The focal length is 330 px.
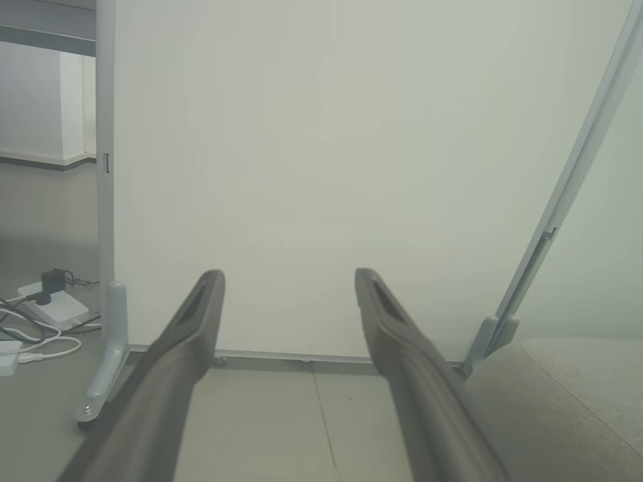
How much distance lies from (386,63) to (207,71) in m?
0.319

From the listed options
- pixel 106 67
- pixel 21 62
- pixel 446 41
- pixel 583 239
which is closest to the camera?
pixel 106 67

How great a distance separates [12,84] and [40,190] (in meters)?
0.928

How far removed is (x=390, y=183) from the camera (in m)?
0.703

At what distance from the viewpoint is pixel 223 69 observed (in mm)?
555

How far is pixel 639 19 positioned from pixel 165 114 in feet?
3.111

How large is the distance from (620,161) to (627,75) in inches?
7.55

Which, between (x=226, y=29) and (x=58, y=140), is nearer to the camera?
(x=226, y=29)

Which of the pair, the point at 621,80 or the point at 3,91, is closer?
the point at 621,80

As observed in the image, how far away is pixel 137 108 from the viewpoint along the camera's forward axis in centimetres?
54.4

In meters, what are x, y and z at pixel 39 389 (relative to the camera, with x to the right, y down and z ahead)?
(-0.604, 0.320, 0.625)

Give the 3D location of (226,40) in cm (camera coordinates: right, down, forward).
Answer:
(-15.7, -33.4, 54.1)

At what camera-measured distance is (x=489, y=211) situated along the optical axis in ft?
2.581

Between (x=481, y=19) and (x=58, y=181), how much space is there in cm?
244.0

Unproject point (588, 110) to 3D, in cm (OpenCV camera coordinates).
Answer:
(58.1, -28.4, 74.3)

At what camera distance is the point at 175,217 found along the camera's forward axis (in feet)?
2.057

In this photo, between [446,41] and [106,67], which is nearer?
[106,67]

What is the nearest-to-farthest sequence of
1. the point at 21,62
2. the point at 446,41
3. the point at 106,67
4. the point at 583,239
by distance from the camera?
1. the point at 106,67
2. the point at 446,41
3. the point at 583,239
4. the point at 21,62

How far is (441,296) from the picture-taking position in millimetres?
852

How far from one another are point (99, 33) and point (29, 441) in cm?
72.7

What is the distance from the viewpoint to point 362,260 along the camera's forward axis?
0.757 meters

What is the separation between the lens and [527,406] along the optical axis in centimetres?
52.3

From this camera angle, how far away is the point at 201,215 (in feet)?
2.090
